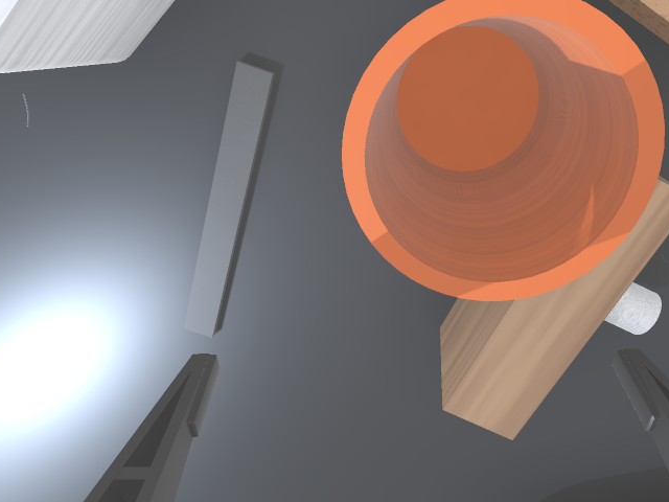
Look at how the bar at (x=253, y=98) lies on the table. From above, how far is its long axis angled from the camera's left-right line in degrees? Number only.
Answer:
74
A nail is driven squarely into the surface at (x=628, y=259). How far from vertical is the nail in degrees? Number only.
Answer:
0
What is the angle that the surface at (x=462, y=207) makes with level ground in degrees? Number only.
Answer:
90
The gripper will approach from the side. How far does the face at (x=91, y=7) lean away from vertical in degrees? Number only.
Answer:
0
